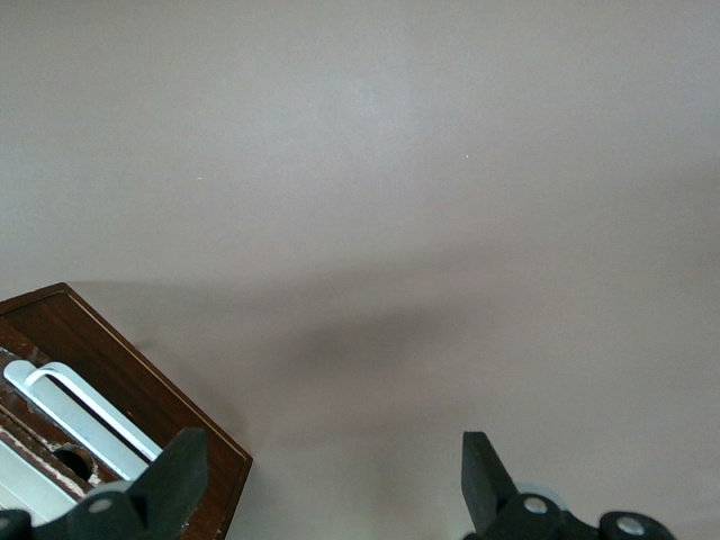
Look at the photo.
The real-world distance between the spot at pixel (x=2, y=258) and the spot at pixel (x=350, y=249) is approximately forty-six centimetres.
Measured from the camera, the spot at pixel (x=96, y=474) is forty-one centimetres away.
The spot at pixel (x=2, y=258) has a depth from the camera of fifty-seven centimetres.
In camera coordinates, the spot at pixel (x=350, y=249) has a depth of fifty-eight centimetres.
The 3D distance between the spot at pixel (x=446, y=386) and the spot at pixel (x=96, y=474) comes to forty-three centimetres.
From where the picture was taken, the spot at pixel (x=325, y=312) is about sixty centimetres away.
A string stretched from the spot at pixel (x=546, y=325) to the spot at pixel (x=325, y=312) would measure thirty centimetres.
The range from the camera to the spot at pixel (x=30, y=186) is fifty-five centimetres.
